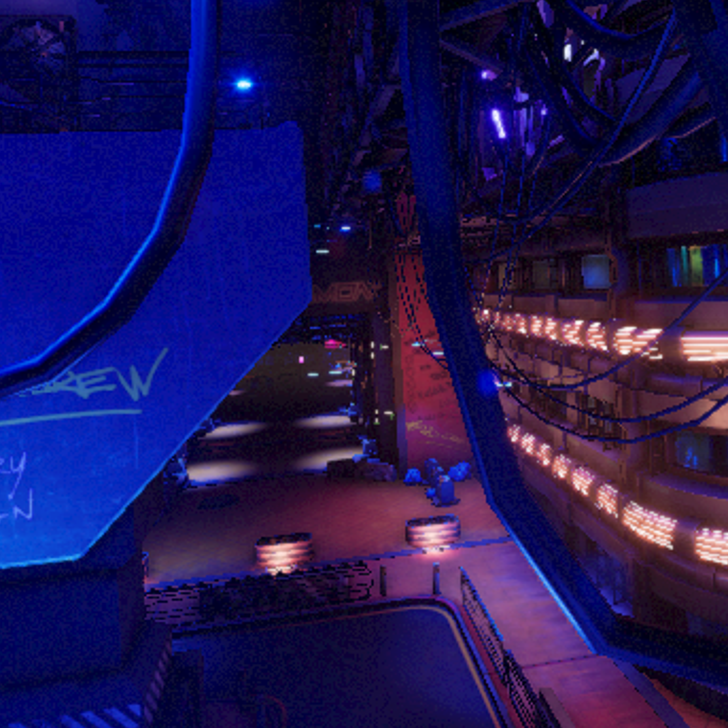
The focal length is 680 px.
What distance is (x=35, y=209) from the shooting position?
995 cm

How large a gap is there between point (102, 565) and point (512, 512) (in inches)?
534

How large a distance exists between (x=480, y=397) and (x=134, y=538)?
13.2m

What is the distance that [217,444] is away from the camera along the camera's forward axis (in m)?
51.2

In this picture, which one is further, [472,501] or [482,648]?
[472,501]

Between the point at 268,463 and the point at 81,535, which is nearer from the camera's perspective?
the point at 81,535

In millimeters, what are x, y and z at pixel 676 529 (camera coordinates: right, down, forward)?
(7580, 3884, 16501)

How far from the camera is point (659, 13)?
15782mm

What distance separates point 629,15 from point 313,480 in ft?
98.3

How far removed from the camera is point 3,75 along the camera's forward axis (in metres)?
38.1

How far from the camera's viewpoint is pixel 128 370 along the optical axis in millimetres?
10344

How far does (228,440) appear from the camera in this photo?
2058 inches

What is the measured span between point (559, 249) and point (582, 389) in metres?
4.83

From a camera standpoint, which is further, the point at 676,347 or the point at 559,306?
the point at 559,306

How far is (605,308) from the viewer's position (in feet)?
63.2

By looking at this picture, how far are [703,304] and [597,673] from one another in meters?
10.6

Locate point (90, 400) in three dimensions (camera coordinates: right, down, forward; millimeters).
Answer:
(-3886, 423, 10350)

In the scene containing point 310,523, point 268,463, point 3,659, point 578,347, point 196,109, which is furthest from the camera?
point 268,463

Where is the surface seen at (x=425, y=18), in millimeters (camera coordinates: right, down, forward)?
(145, -810, 1478)

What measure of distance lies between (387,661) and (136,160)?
16.9m

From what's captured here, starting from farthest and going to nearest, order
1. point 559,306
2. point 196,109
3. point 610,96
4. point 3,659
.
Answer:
point 559,306
point 610,96
point 3,659
point 196,109

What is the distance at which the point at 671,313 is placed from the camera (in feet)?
53.6

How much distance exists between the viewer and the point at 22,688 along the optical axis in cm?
1402
